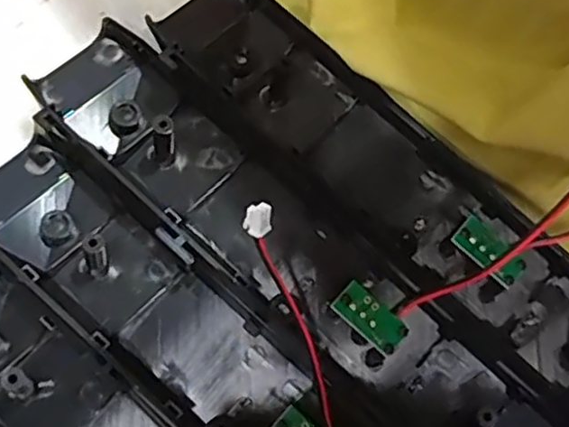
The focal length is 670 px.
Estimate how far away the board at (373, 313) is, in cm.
26.0
